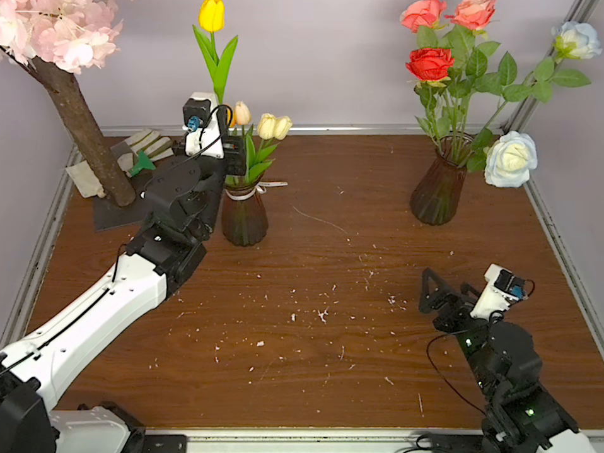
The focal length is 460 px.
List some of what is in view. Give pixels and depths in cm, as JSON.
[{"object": "white rose large", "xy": [507, 163], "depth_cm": 70.6}, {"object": "red rose", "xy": [430, 67], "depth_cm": 79.2}, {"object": "right purple glass vase", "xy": [437, 194], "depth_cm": 97.5}]
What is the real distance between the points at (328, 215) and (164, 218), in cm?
57.4
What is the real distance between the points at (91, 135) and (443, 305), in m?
0.708
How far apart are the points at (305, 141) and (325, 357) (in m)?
0.562
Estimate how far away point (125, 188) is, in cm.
104.1
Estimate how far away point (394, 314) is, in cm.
91.1
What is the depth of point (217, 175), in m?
0.633
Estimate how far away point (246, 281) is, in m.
0.966
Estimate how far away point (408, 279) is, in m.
0.958
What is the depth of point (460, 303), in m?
0.724
